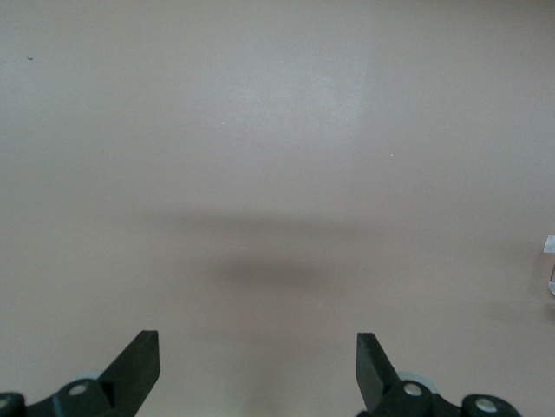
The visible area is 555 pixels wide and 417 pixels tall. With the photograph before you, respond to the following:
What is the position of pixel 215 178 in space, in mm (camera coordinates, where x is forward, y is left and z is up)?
(551, 106, 55)

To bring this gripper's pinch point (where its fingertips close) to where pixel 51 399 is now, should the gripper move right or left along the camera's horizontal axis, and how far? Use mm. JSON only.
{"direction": "left", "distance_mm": 61}

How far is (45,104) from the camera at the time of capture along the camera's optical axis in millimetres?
532

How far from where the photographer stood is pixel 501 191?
0.55m

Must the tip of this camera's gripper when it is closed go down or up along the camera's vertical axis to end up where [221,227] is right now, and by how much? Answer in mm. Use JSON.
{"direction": "up", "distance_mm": 37}

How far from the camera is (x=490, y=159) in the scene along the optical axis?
543mm

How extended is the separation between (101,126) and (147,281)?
0.27m

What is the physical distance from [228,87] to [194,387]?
1.746 ft

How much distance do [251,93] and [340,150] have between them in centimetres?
16.8

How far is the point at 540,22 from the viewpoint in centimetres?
50.7

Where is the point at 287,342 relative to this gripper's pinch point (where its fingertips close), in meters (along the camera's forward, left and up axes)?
(0.437, -0.023, -0.171)

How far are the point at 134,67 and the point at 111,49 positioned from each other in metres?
0.04

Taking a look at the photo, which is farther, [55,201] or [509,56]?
[55,201]

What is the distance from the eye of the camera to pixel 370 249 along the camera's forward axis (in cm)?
57.1

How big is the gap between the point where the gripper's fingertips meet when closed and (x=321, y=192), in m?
0.41

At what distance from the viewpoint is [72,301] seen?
1.935 feet

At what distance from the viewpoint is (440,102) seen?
1.733 feet

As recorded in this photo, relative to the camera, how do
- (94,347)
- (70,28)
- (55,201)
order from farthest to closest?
(94,347) > (55,201) > (70,28)

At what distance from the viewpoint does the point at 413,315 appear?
59.1cm

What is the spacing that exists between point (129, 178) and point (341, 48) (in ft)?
1.30

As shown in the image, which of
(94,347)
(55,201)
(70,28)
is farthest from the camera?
(94,347)

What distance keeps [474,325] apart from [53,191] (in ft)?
2.50

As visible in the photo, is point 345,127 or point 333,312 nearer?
point 345,127

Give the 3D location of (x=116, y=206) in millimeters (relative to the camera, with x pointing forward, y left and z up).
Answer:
(560, 274, 10)

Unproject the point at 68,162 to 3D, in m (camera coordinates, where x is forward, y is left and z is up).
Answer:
(0.547, 0.348, 0.082)

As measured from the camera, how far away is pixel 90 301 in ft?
1.93
